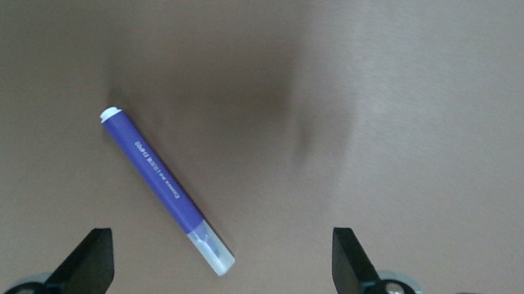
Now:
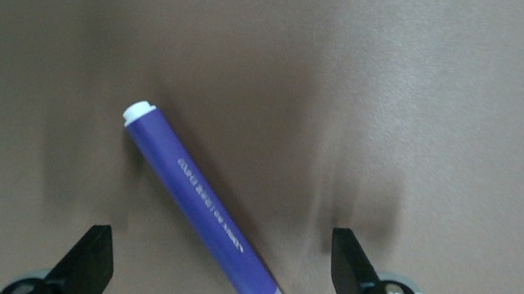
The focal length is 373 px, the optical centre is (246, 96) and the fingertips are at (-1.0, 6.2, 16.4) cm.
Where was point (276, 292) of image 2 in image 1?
[203, 222]
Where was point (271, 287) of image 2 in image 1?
[199, 219]
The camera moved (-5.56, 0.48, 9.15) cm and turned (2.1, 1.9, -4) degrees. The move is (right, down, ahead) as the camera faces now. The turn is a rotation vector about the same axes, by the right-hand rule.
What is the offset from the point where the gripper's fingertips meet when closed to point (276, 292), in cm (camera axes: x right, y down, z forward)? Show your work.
Same point in image 1: (203, 222)
Lens distortion: small
Without the rotation = (203, 222) rotated by (-2.1, -1.9, 4) degrees = (180, 234)
Shift in x = 180 - 276 = -96 px
Pixels from centre = 180 - 246 = -66 px
Depth = (focal length * move right - pixels from centre * move ahead) / shift = (373 * (-5.56) - (-66) * 9.15) / (-96) = (-2073.88 - (-603.9)) / (-96) = -1469.98 / (-96) = 15.3 cm
Right of the camera = (x - centre x) * depth / focal length = (276 - 246) * 15.3 / 373 = 1.2 cm
Down from the camera = (y - centre y) * depth / focal length = (292 - 96) * 15.3 / 373 = 8.0 cm
From the fingertips = (right, down, depth) - fingertips = (1.2, 8.0, 15.3) - (-1.0, 6.2, 16.4) = (2.2, 1.8, -1.1) cm
Is that point where the fingertips would close? no
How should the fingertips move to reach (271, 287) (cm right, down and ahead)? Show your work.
Same point in image 1: (199, 219)
Lens distortion: small
Without the rotation = (199, 219) rotated by (-2.1, -1.9, 4) degrees = (177, 231)
Shift in x = 177 - 271 = -94 px
Pixels from centre = 177 - 246 = -69 px
Depth = (focal length * move right - pixels from centre * move ahead) / shift = (373 * (-5.56) - (-69) * 9.15) / (-94) = (-2073.88 - (-631.35)) / (-94) = -1442.53 / (-94) = 15.3 cm
Right of the camera = (x - centre x) * depth / focal length = (271 - 246) * 15.3 / 373 = 1.0 cm
Down from the camera = (y - centre y) * depth / focal length = (287 - 96) * 15.3 / 373 = 7.8 cm
From the fingertips = (right, down, depth) - fingertips = (1.0, 7.8, 15.3) - (-1.0, 6.2, 16.4) = (2.0, 1.6, -1.1) cm
Is that point where the fingertips would close? maybe
